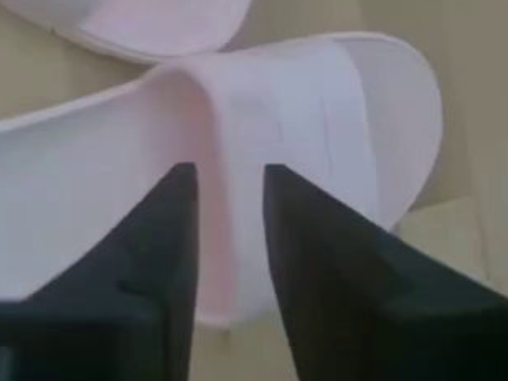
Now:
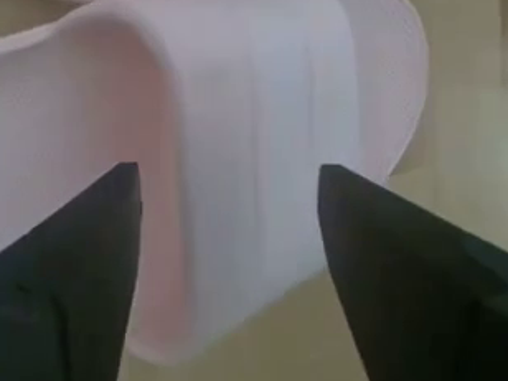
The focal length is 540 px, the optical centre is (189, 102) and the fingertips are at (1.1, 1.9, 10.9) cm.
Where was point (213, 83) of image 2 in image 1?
[247, 117]
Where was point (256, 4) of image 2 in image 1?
[282, 54]
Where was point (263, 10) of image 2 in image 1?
[287, 59]
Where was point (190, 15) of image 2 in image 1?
[232, 69]
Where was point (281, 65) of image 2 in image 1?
[301, 105]
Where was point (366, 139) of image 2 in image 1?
[384, 170]
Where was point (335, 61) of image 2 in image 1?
[346, 103]
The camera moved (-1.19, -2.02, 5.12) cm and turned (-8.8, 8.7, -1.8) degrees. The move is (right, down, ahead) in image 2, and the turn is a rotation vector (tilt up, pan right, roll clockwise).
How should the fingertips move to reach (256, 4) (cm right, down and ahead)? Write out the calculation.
In image 1: (282, 54)
Lens distortion: small
With the camera's turn undone = (282, 54) rotated by (8.8, -8.7, 1.8) degrees = (203, -28)
Disparity in x = 203 - 256 = -53 px
Pixels from centre = 203 - 189 = 14 px
Depth = (focal length × move right - pixels from centre × move ahead) / disparity = (540 × (-1.19) - 14 × 5.12) / (-53) = (-642.6 - 71.68) / (-53) = -714.28 / (-53) = 13.5 cm
Right of the camera = (x - centre x) × depth / focal length = (256 - 189) × 13.5 / 540 = 1.7 cm
Down from the camera = (y - centre y) × depth / focal length = (4 - 102) × 13.5 / 540 = -2.5 cm
From the fingertips = (right, down, depth) - fingertips = (1.7, -2.5, 13.5) - (1.1, 1.9, 10.9) = (0.6, -4.4, 2.6) cm
If I closed now, would that point be between the fingertips? no
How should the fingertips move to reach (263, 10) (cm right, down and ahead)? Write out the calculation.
In image 1: (287, 59)
Lens distortion: small
With the camera's turn undone = (287, 59) rotated by (8.8, -8.7, 1.8) degrees = (208, -23)
Disparity in x = 208 - 263 = -55 px
Pixels from centre = 208 - 189 = 19 px
Depth = (focal length × move right - pixels from centre × move ahead) / disparity = (540 × (-1.19) - 19 × 5.12) / (-55) = (-642.6 - 97.28) / (-55) = -739.88 / (-55) = 13.5 cm
Right of the camera = (x - centre x) × depth / focal length = (263 - 189) × 13.5 / 540 = 1.9 cm
Down from the camera = (y - centre y) × depth / focal length = (10 - 102) × 13.5 / 540 = -2.3 cm
From the fingertips = (right, down, depth) - fingertips = (1.9, -2.3, 13.5) - (1.1, 1.9, 10.9) = (0.8, -4.2, 2.6) cm
If I closed now, would that point be between the fingertips? no
